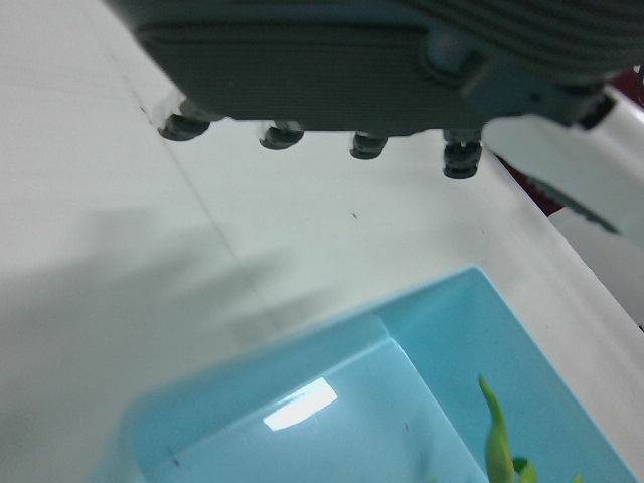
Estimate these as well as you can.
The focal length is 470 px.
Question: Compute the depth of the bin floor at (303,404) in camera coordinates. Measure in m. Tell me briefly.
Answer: I'd say 0.319 m.

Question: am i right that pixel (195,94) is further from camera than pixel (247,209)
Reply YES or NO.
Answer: NO

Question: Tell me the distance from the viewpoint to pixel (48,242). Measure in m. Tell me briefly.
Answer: Estimated at 0.275 m.

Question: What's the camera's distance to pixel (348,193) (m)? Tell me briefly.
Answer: Roughly 0.556 m from the viewpoint.

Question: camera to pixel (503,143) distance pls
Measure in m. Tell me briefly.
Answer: I'd say 0.117 m.

